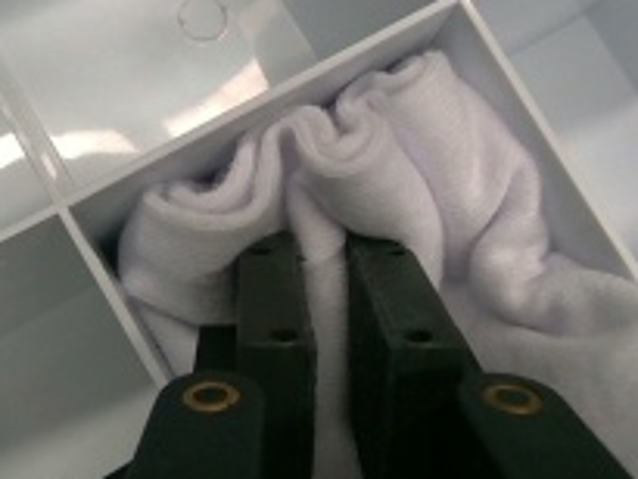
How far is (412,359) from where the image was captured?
79 millimetres

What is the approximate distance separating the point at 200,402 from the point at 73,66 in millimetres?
170

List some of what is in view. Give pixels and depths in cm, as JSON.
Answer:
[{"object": "white cloth", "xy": [465, 237], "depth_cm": 13.2}]

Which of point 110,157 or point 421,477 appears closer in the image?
point 421,477

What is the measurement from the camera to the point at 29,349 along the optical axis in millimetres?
199

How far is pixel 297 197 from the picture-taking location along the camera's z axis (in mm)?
122

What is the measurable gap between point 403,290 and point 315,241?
30 millimetres

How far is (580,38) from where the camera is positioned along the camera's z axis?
0.820 ft

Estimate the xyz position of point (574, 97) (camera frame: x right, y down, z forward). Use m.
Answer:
(0.089, -0.050, 0.247)

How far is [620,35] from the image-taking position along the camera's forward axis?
24.4cm

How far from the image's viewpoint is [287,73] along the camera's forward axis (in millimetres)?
222

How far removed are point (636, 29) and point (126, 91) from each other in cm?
17.2

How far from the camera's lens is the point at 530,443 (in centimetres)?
6.6

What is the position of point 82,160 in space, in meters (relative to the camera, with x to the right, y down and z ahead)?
(-0.074, -0.025, 0.206)

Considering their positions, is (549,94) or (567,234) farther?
(549,94)

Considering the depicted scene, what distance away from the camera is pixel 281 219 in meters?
0.126

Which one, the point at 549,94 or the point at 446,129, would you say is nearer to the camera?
the point at 446,129
